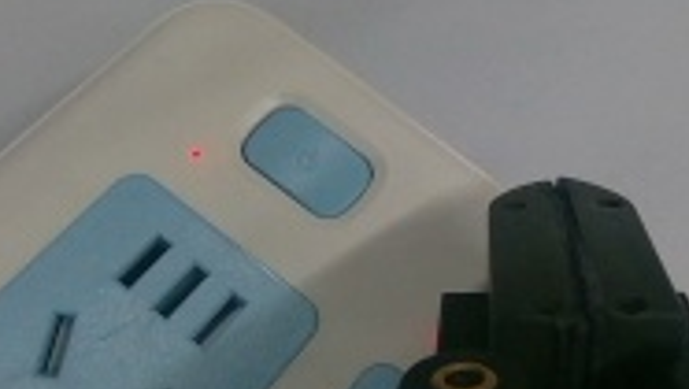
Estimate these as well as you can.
true distance the power strip seen at (142, 327) to the blue switch seen at (309, 157) = 0.03 meters
Euclidean distance the spot at pixel (427, 87) to the spot at pixel (112, 346) = 0.08 meters
Distance (the spot at pixel (209, 357), the spot at pixel (127, 79)) = 0.04 meters
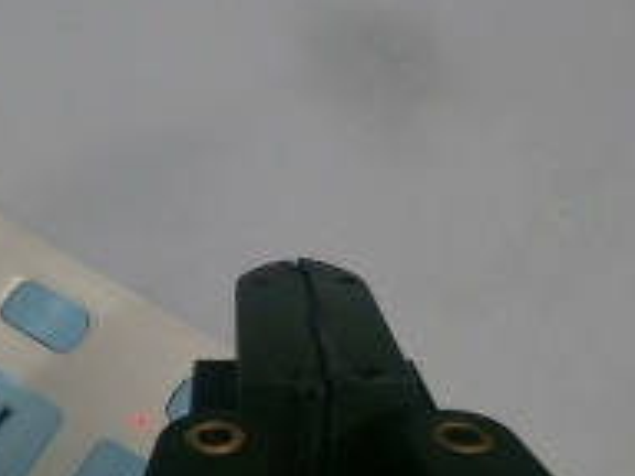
true distance the spot at pixel (167, 41) to the spot at pixel (94, 444) = 0.15 meters
Euclidean distance the spot at pixel (338, 305) to the spot at pixel (391, 74) = 0.18 meters
Distance (the spot at pixel (580, 302), the spot at pixel (633, 213)) = 0.05 meters
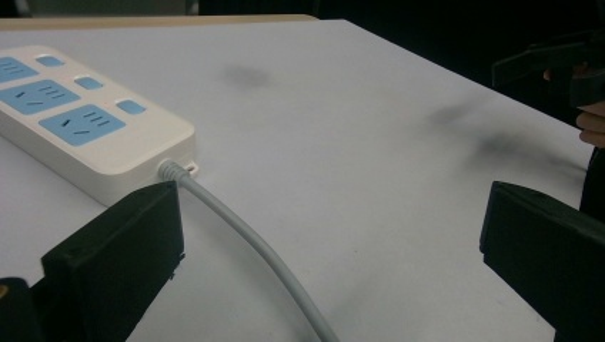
true distance the spot at pixel (149, 69) to the power strip seen at (77, 117) = 0.14 meters
Euclidean distance the spot at pixel (333, 39) to the spot at pixel (66, 301) = 0.55 meters
Distance (the spot at pixel (515, 314), the spot at pixel (308, 154)) = 0.18 meters
